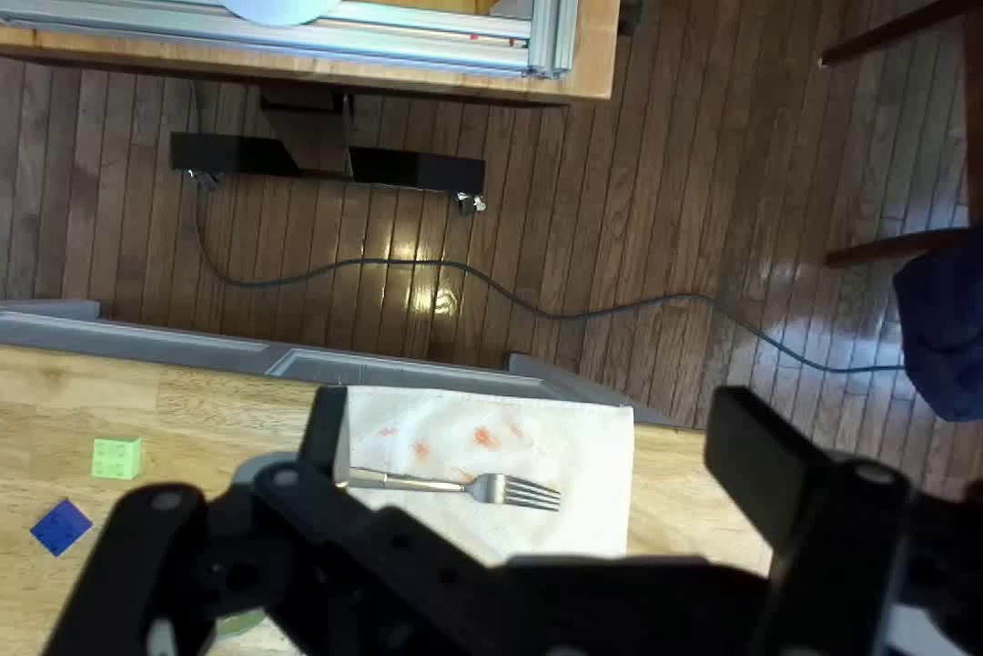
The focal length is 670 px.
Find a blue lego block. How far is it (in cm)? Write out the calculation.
Location: (62, 525)
Endpoints: (42, 545), (79, 510)
Size in the image = sqrt((79 - 42)^2 + (545 - 510)^2) = 51 px
Actual size ≈ 4.3 cm
Depth = focal length * actual size / size in the image = 670 * 4.3 / 51 = 56.5 cm
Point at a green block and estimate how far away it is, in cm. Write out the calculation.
Location: (115, 452)
Endpoints: (92, 457), (139, 460)
Size in the image = sqrt((139 - 92)^2 + (460 - 457)^2) = 47 px
Actual size ≈ 3.9 cm
Depth = focal length * actual size / size in the image = 670 * 3.9 / 47 = 55.6 cm
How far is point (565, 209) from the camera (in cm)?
146.4
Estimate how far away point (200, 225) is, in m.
1.428
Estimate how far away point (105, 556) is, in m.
0.096
